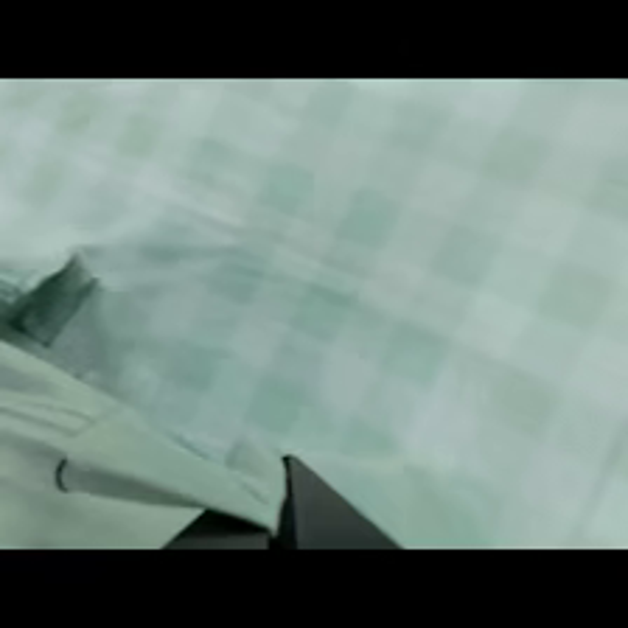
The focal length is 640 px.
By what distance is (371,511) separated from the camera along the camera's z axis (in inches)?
15.75

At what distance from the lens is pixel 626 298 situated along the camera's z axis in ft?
1.25

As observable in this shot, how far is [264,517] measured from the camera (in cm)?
15.7

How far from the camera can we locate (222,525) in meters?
0.14
